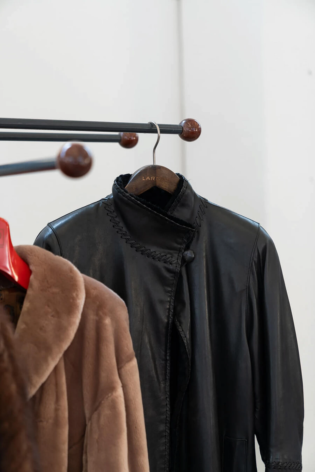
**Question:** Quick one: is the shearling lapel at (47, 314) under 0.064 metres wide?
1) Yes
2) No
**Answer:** 2) No

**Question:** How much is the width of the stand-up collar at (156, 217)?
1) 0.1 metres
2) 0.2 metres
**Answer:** 2) 0.2 metres

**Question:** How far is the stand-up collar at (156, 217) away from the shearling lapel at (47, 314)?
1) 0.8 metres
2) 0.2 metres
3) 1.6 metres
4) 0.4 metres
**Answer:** 4) 0.4 metres

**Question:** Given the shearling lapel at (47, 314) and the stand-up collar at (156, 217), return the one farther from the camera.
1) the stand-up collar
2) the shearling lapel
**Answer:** 1) the stand-up collar

